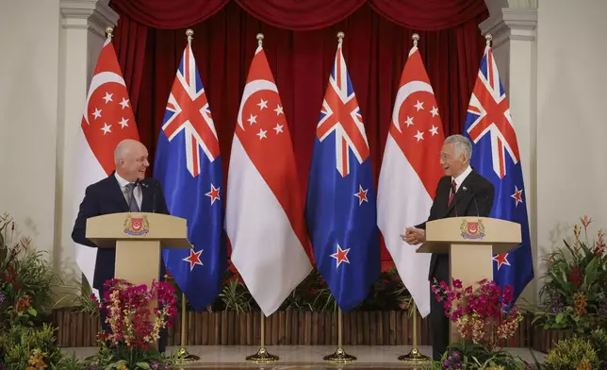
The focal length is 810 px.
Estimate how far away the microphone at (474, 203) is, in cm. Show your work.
Edges: (465, 186), (477, 216)
True size across the view ≈ 17.4 cm
Apparent size = √((477 − 465)² + (216 − 186)²) = 32 px
Depth = focal length × true size / apparent size = 810 × 17.4 / 32 = 440.4 cm
